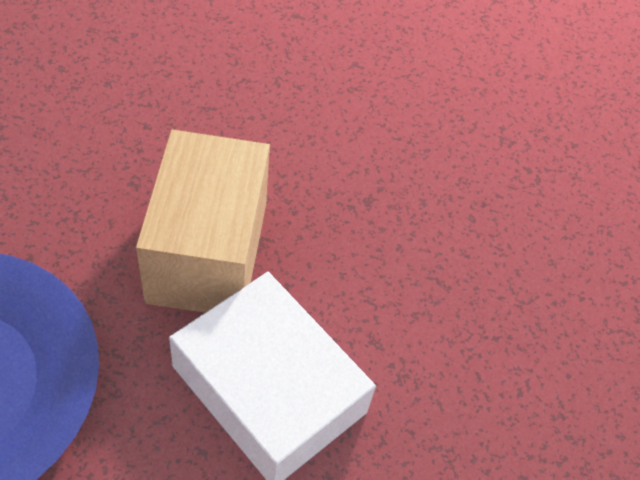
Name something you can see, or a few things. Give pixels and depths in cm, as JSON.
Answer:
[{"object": "box", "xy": [271, 377], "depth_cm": 42.8}]

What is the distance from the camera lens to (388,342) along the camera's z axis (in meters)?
0.486

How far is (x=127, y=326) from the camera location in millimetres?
477

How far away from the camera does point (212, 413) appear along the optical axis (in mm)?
449

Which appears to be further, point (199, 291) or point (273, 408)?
point (199, 291)

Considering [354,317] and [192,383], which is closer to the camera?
[192,383]

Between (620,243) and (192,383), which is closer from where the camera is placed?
(192,383)

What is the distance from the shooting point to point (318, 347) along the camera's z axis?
0.440 m

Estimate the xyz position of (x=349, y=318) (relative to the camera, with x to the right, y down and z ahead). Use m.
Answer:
(0.017, 0.045, 0.492)

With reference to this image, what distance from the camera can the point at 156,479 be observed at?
42.9 centimetres

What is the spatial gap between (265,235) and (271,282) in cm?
6.6

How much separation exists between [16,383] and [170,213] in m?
0.120

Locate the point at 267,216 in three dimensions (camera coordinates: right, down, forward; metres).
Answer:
(-0.033, -0.015, 0.529)

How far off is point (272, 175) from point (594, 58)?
0.889ft

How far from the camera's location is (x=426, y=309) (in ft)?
1.642

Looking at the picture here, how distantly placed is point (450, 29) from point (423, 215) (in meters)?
0.180

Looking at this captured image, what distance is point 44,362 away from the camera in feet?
1.486

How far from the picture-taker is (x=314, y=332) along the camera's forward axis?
17.51 inches
